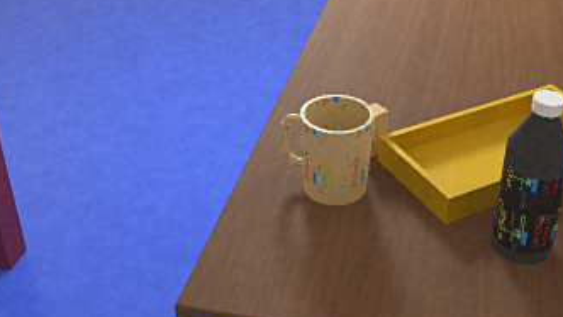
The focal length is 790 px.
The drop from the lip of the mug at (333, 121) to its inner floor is 9.4 cm.
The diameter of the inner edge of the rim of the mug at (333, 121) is 7.4 cm.
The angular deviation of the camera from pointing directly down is 55 deg.
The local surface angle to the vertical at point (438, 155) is 90 deg.
